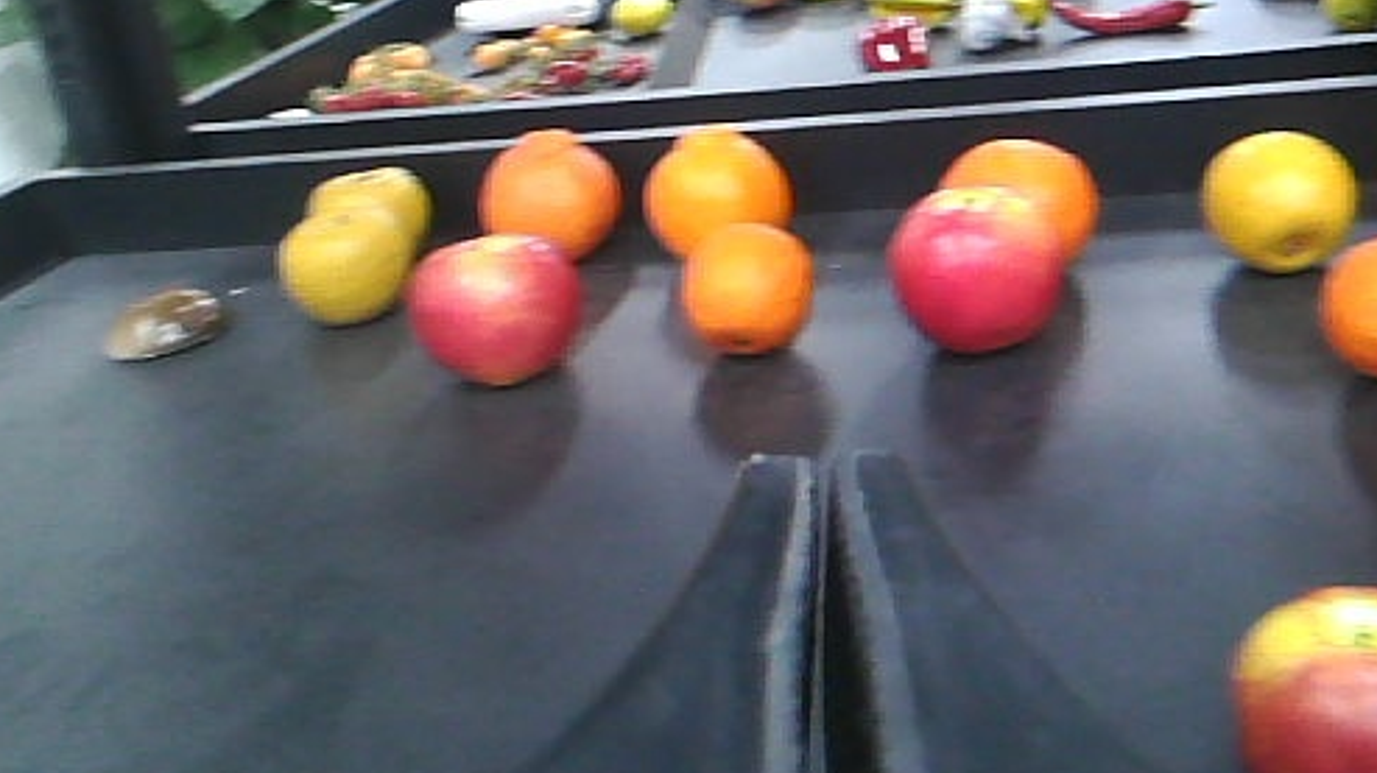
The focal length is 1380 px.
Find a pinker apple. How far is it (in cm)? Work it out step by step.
Position in the image: (498, 297)
Edge pixels: (409, 309), (579, 309)
Apparent size = 579 - 409 = 170 px
Real size ≈ 9.6 cm
Depth = focal length * real size / apparent size = 1380 * 9.6 / 170 = 77.9 cm
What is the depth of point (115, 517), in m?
0.727
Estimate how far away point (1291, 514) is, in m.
0.603
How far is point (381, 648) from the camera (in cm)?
59.4
